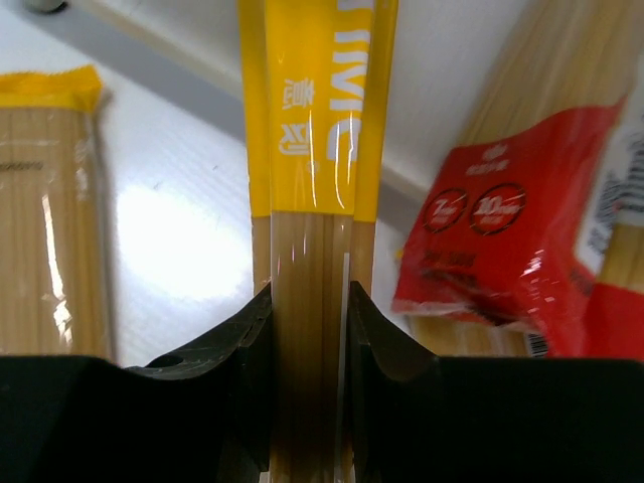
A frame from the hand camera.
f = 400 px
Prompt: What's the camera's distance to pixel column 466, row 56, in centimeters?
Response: I'd say 19.1 cm.

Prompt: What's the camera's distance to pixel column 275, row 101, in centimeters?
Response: I'd say 11.4 cm.

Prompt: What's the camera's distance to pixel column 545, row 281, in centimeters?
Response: I'd say 12.1 cm.

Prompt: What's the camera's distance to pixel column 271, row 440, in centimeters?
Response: I'd say 10.9 cm.

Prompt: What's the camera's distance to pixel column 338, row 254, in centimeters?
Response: I'd say 11.5 cm.

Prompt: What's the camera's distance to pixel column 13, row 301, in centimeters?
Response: I'd say 17.5 cm.

